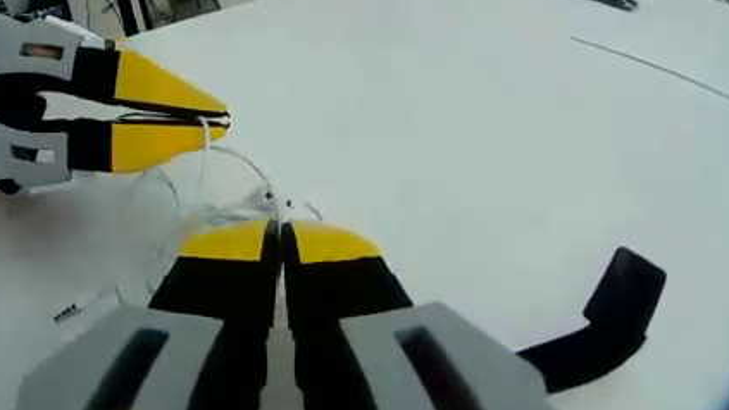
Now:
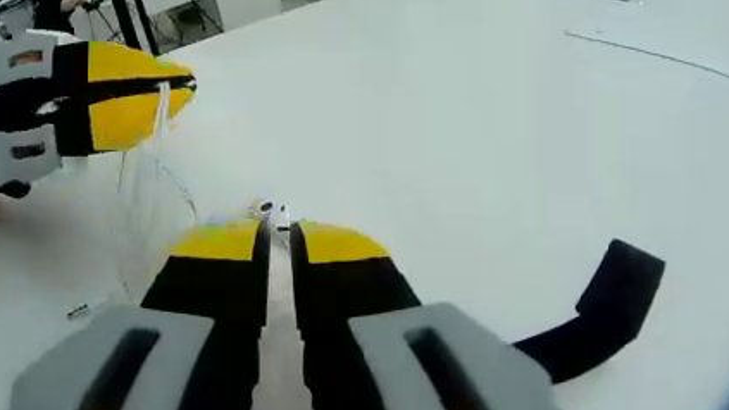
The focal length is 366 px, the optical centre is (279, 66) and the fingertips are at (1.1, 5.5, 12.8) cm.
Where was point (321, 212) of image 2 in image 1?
[316, 208]
